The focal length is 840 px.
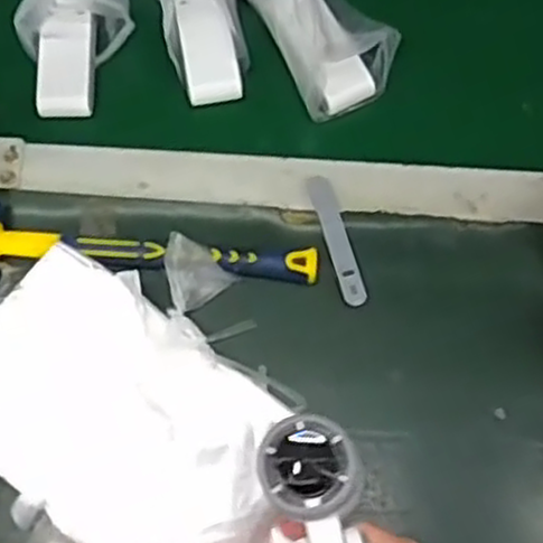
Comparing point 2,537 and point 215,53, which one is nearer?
point 2,537

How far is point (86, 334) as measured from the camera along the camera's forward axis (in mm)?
542

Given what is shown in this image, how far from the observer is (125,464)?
531mm

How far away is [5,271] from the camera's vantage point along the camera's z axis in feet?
1.88

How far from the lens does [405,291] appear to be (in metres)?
0.60

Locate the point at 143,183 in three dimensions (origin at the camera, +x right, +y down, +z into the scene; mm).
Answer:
(-95, -66, 617)

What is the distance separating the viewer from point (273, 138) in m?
0.65

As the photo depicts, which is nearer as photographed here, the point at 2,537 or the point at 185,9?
the point at 2,537

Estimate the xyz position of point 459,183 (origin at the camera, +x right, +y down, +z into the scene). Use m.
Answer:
(0.136, -0.065, 0.616)

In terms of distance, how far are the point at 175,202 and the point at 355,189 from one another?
5.22 inches

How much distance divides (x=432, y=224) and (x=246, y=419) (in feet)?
0.63

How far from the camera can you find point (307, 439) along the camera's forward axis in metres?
0.49

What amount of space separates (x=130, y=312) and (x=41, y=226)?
0.12 m

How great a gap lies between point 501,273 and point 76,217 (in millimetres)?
301

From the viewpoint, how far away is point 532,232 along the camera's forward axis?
59.6 centimetres

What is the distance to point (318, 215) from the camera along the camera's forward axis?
604mm

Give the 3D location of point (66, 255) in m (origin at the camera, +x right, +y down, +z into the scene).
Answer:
(-0.139, -0.011, 0.561)

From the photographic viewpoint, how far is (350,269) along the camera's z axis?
59.3 centimetres

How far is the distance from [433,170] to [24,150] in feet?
1.01

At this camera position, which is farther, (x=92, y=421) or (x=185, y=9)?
(x=185, y=9)

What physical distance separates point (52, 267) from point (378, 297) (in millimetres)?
228
